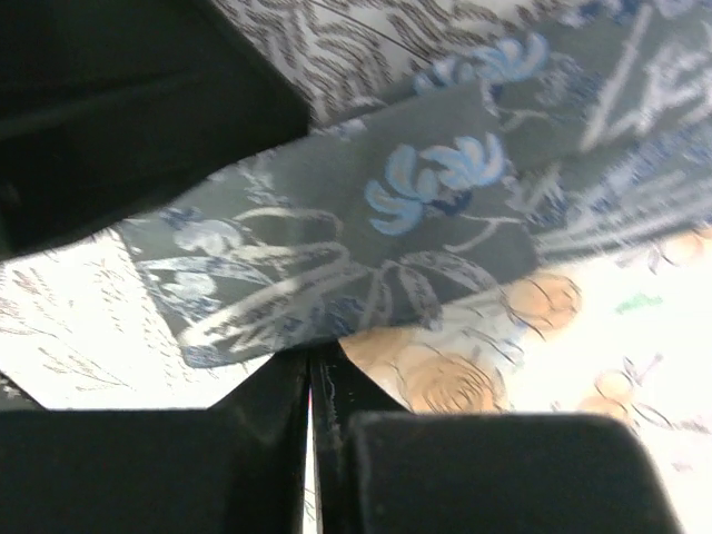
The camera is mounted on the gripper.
When you look at this photo, can you tell me which of the two, the spot at pixel [340, 409] or the spot at pixel [225, 96], is positioned farther away from the camera that took it? Reply in plain English.
The farther one is the spot at pixel [225, 96].
how far the spot at pixel [225, 96] from the spot at pixel [680, 221]
(Unit: centimetres) Reply in plain English.
I'd say 11.2 cm.
Estimate the real-world distance between the spot at pixel [120, 137] and the spot at pixel [695, 59]. (Unit: centimetres) Reply in plain English.
That's roughly 11.9 cm.
